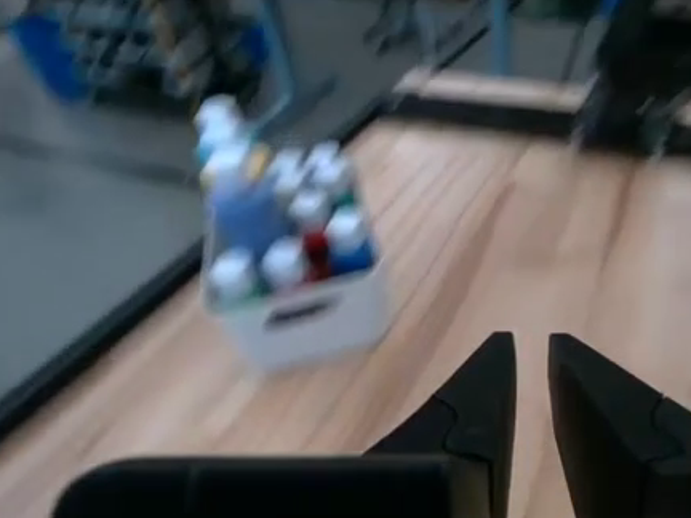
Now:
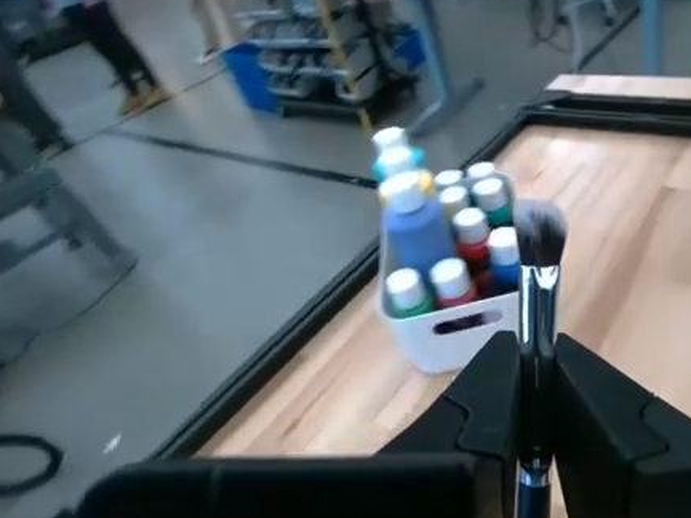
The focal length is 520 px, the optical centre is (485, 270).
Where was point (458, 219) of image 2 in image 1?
[295, 208]
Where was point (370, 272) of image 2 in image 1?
[190, 271]
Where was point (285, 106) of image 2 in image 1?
[98, 89]
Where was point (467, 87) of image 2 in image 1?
[316, 88]
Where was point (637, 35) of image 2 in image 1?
[486, 49]
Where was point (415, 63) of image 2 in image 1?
[257, 58]
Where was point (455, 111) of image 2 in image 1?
[303, 112]
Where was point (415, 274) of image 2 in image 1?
[246, 261]
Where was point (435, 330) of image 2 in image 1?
[271, 319]
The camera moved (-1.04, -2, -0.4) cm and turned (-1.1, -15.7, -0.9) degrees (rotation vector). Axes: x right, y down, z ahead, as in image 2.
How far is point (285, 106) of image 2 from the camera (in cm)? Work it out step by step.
In image 1: (98, 89)
Lens distortion: small
Without the rotation = (98, 89) rotated by (1.1, 15.7, 0.9) degrees = (287, 100)
Disparity in y = 100 - 106 = -6 px, too small to triangulate
Estimated depth: about 351.7 cm
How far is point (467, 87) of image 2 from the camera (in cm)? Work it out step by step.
In image 1: (316, 88)
Lens distortion: small
Without the rotation = (316, 88) rotated by (1.1, 15.7, 0.9) degrees = (466, 84)
Disparity in y = 84 - 87 = -3 px, too small to triangulate
Estimated depth: about 327.2 cm
